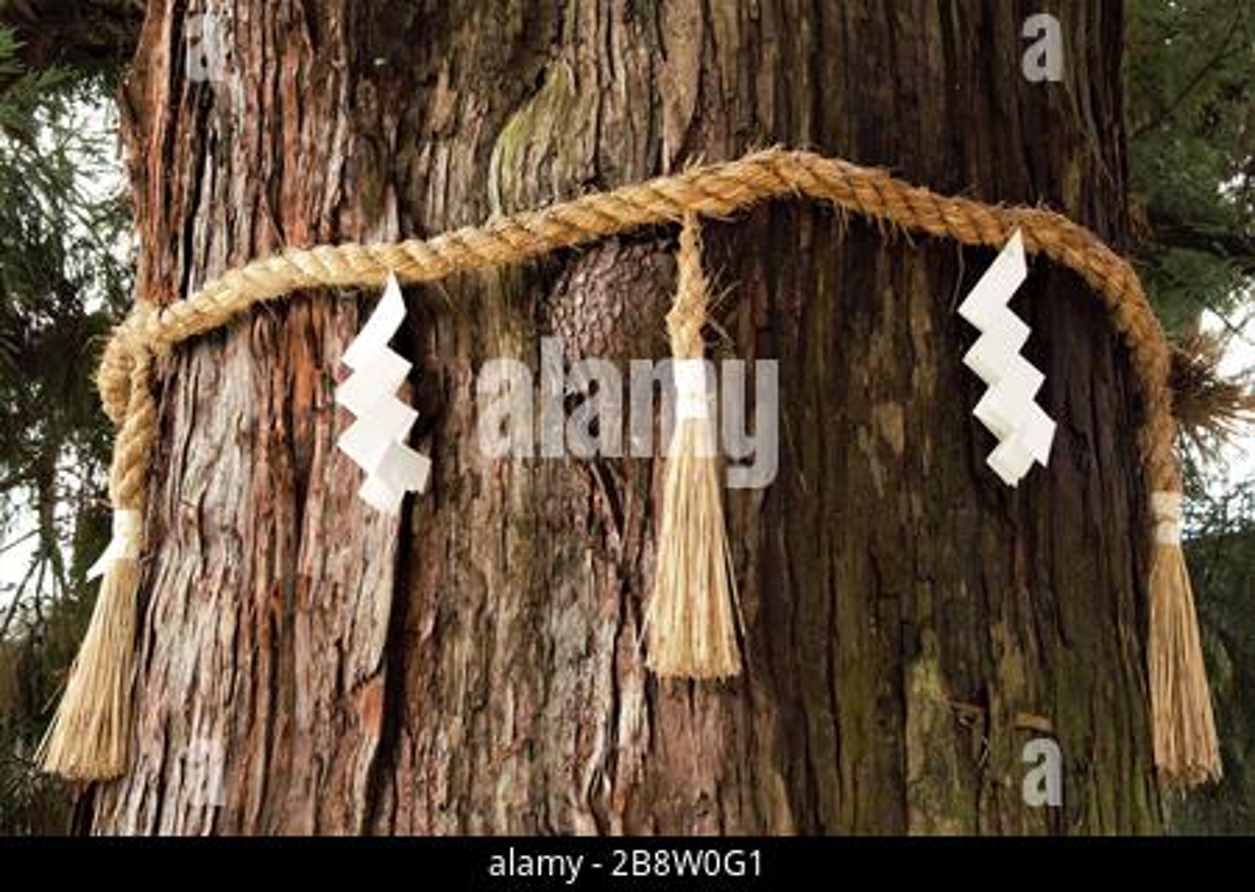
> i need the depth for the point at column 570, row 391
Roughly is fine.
Depth: 128in.
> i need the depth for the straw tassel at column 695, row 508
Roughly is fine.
Depth: 123in.
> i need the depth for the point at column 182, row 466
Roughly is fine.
Depth: 136in.
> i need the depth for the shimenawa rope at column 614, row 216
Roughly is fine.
Depth: 127in.
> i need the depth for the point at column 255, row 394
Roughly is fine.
Depth: 134in.
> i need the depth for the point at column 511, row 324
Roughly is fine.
Depth: 130in.
